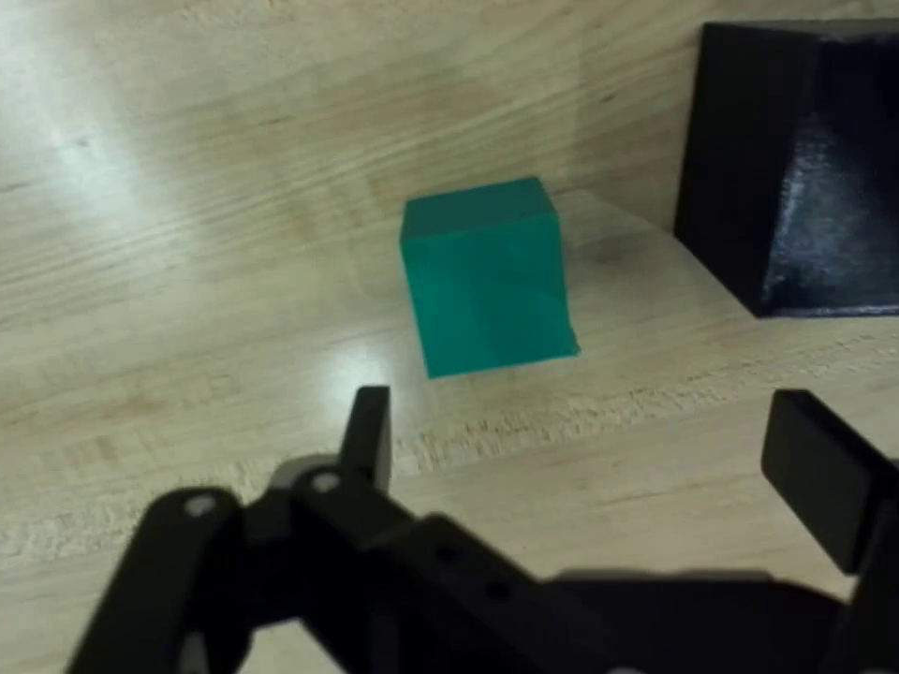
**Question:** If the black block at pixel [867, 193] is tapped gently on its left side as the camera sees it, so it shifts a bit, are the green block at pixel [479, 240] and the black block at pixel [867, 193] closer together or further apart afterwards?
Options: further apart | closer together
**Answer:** further apart

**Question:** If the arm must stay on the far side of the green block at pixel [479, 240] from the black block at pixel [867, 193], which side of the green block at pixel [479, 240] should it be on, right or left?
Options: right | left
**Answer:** left

